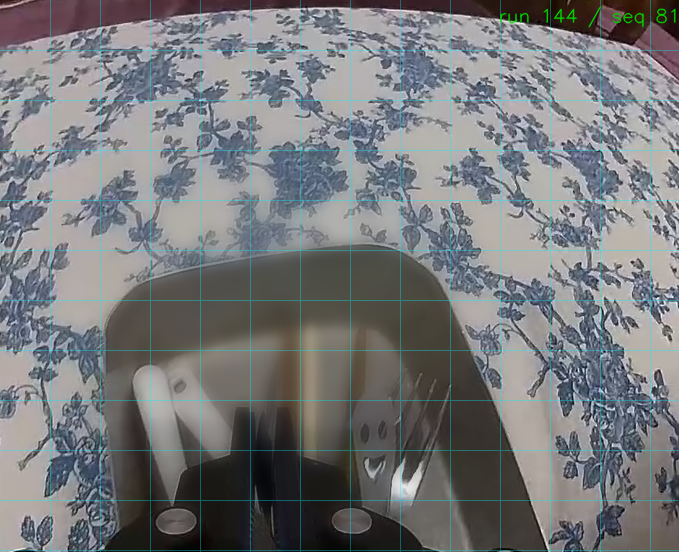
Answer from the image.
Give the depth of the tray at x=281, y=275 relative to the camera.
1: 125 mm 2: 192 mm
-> 2
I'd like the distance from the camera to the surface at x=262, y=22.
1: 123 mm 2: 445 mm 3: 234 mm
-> 2
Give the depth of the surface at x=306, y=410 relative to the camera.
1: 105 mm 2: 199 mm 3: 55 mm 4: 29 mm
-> 2
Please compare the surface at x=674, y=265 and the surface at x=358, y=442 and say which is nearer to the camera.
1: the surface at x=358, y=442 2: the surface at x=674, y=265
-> 1
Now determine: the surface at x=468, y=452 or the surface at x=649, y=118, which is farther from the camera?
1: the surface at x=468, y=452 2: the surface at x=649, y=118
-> 2
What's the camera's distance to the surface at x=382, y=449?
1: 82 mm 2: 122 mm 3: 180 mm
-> 3
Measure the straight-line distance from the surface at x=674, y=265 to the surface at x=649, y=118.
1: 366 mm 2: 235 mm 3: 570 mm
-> 2
